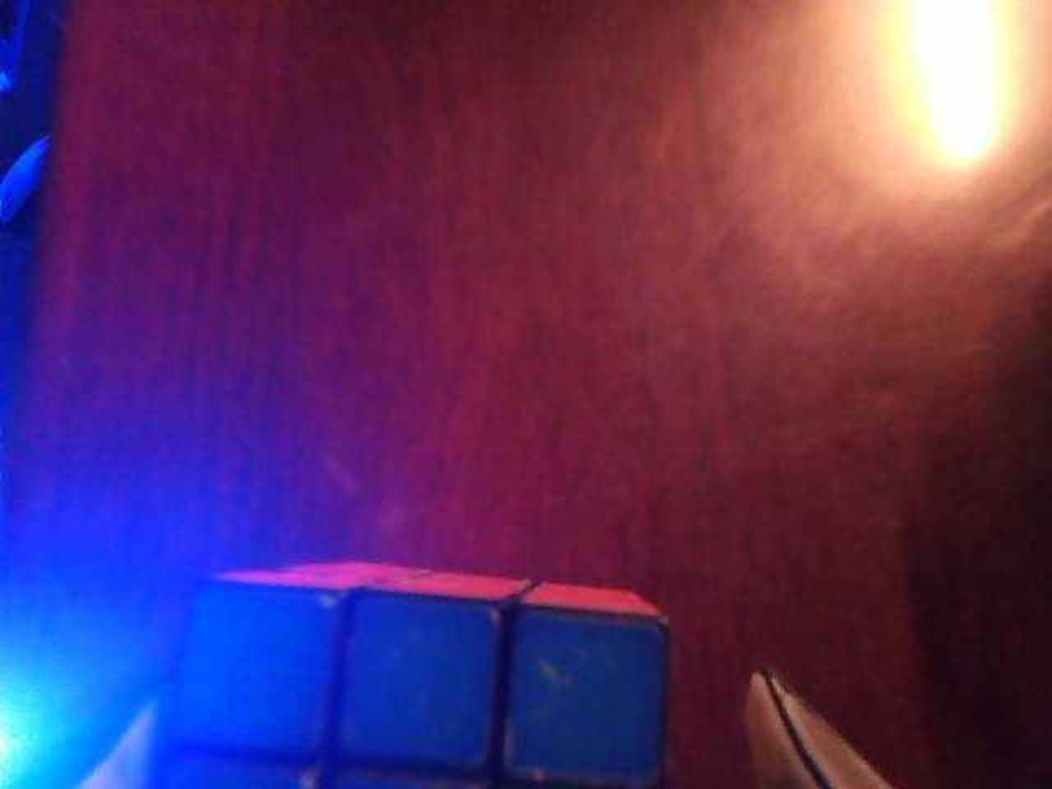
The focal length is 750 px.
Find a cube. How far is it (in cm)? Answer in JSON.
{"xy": [585, 682], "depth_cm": 8.4}
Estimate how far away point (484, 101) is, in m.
0.166
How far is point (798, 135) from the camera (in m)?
0.162
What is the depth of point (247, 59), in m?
0.171
